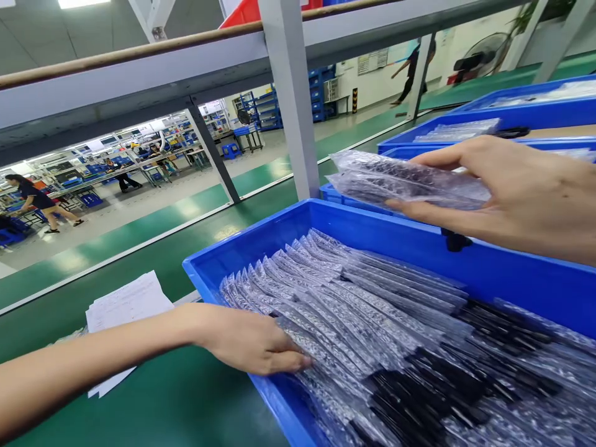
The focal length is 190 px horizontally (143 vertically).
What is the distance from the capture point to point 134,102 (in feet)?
1.27

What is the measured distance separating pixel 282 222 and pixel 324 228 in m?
0.11

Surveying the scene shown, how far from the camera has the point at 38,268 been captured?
0.75 metres

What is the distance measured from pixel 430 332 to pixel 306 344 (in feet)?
0.51

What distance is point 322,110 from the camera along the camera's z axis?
255.84 inches

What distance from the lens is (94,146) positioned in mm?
3322

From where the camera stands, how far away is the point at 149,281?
0.48m

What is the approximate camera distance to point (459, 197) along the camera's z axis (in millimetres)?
217

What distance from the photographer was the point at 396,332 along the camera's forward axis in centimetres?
33.2

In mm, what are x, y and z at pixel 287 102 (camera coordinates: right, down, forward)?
(-20, -300, 381)

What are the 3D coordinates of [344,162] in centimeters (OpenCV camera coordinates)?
(3.6, -7.0, 19.7)

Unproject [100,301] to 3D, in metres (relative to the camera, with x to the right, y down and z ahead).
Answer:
(-0.571, 0.324, 0.419)

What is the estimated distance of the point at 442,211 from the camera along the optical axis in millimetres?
216

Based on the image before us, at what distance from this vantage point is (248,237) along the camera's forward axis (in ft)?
1.40
